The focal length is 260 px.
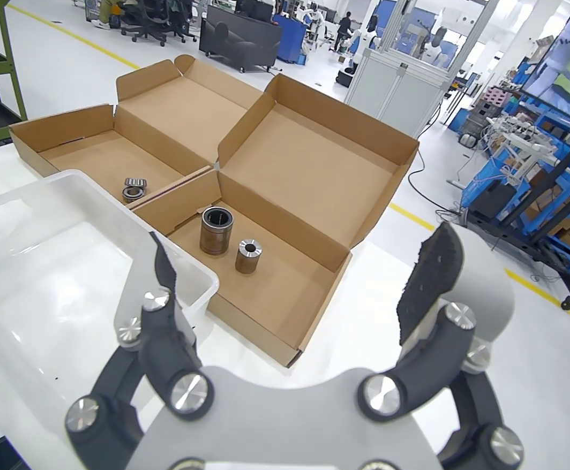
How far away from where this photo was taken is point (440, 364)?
6.5 centimetres

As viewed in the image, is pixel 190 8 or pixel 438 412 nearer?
pixel 438 412

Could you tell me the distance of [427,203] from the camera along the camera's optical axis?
2193mm

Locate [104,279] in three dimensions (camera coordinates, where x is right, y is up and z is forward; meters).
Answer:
(-0.265, -0.065, 0.385)

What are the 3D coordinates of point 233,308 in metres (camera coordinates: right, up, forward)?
(-0.070, -0.099, 0.352)

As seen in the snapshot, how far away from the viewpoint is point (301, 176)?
0.50 meters

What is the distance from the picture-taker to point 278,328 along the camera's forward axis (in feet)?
1.33

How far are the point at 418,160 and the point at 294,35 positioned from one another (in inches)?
118.71

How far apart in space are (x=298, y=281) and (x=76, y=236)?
370 mm

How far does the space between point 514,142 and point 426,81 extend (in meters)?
1.09

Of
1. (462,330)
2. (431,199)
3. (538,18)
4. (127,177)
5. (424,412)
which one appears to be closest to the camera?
(462,330)

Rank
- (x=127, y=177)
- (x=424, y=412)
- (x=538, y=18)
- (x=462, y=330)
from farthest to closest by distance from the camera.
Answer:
1. (x=538, y=18)
2. (x=127, y=177)
3. (x=424, y=412)
4. (x=462, y=330)

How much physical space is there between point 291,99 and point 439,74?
101.90 inches

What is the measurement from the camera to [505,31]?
360.1 cm

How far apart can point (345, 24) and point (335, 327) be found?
627.7 cm

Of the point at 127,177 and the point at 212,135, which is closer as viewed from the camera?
the point at 127,177

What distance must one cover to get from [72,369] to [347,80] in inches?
205.02

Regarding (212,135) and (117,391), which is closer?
(117,391)

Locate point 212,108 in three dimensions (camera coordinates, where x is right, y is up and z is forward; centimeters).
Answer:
(-18.3, 31.4, 63.1)

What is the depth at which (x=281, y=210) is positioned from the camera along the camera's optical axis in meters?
0.49

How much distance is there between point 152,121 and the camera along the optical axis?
1.884 feet

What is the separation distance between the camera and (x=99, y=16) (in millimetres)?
3017

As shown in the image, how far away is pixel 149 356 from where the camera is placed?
0.07 meters
